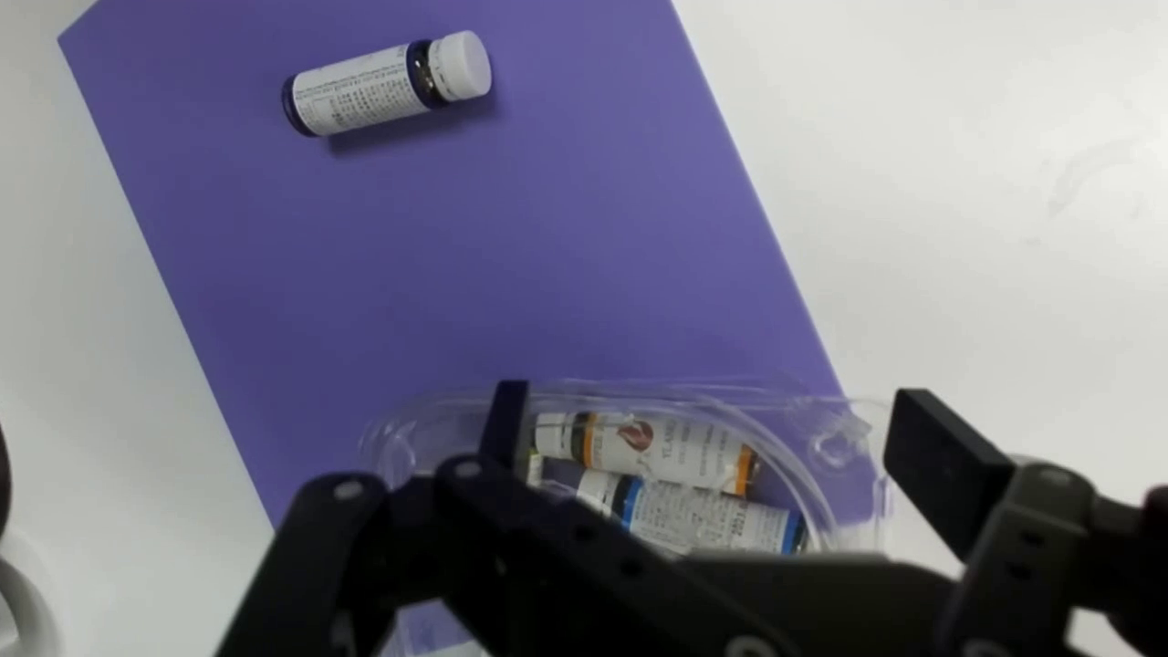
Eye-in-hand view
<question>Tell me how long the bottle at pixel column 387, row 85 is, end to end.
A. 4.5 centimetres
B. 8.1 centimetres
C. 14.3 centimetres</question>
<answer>B.</answer>
